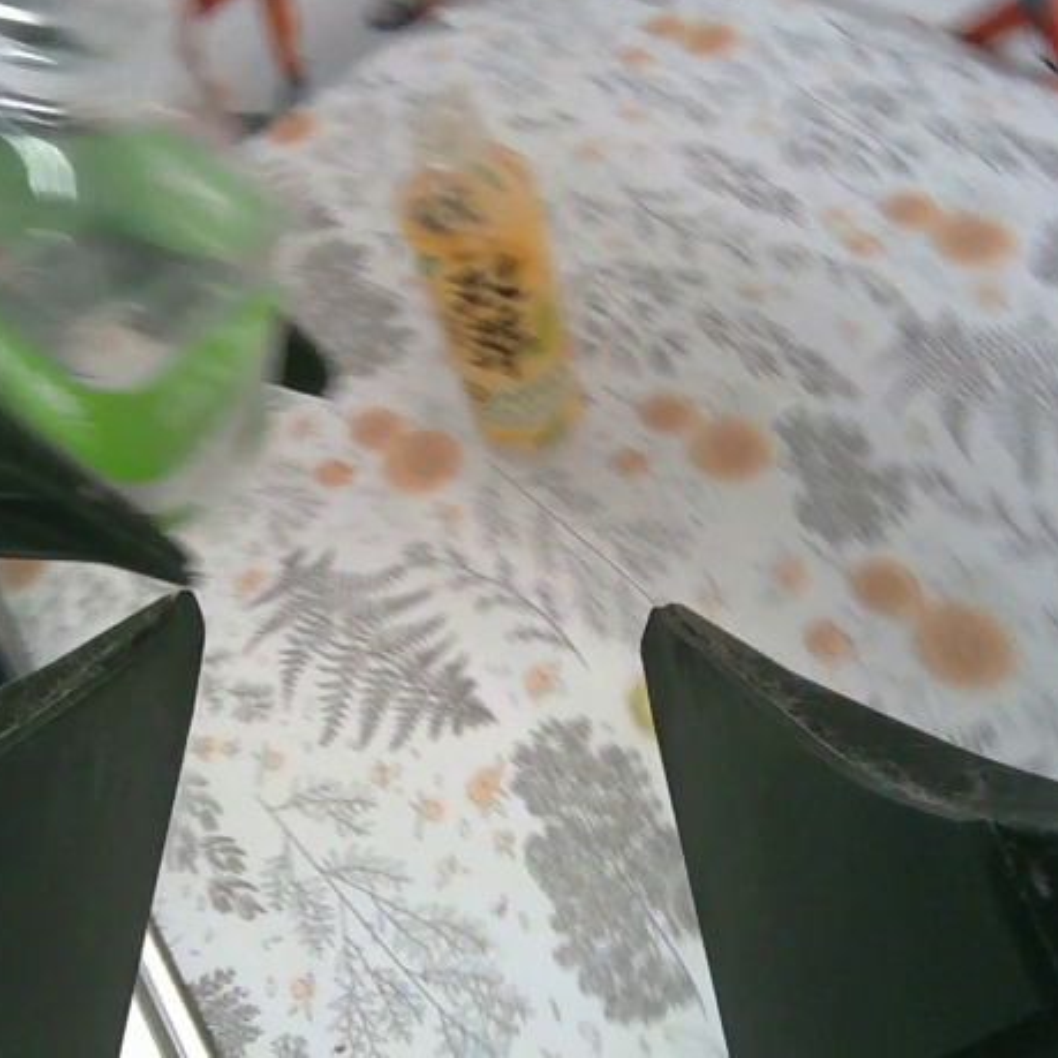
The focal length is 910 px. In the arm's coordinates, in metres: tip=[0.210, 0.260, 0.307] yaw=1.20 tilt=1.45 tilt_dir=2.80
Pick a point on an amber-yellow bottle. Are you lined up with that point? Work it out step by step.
Amber-yellow bottle: pixel (485, 298)
Where the gripper would land, going straight down: (602, 907)
Offset right in the picture ≈ -0.015 m
Offset up in the picture ≈ 0.232 m
Picture right, in the arm's axes = (cos(yaw), sin(yaw)) = (cos(1.20), sin(1.20)) = (0.362, 0.932)
Picture up, in the arm's axes = (-sin(yaw), cos(yaw)) = (-0.932, 0.362)
Move = offset right * picture right + offset up * picture up = -0.015 * (0.362, 0.932) + 0.232 * (-0.932, 0.362) = (-0.222, 0.070) m
New position = tip + move = (0.210, 0.260) + (-0.222, 0.070) = (-0.012, 0.330) m
Distance to move = sqrt((-0.222)^2 + 0.070^2) = 0.233 m
Lined up (within 0.02 m)? 0.233 >= 0.02, so no
